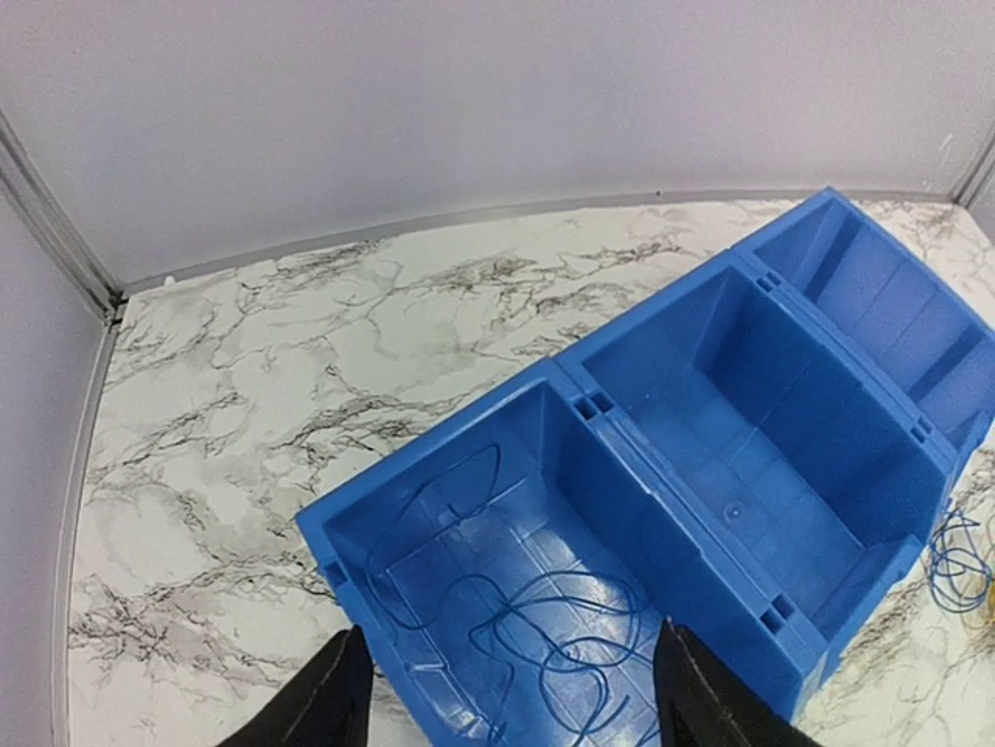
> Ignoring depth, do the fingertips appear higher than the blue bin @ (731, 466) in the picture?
no
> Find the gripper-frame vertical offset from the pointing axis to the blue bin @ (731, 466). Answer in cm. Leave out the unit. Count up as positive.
-11.4
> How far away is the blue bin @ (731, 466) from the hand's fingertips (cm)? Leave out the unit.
30.7
